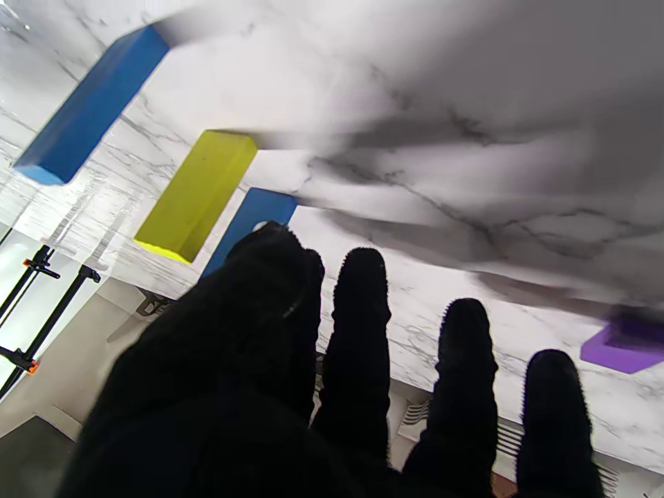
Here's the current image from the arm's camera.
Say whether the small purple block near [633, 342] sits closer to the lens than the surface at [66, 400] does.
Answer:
yes
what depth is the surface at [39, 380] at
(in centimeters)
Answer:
85.4 centimeters
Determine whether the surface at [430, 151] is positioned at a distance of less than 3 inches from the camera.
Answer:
no
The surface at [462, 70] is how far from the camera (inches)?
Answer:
2.8 inches
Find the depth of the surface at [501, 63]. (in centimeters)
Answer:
6.6 centimeters
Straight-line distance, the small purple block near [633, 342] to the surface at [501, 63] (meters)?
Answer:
0.112 meters
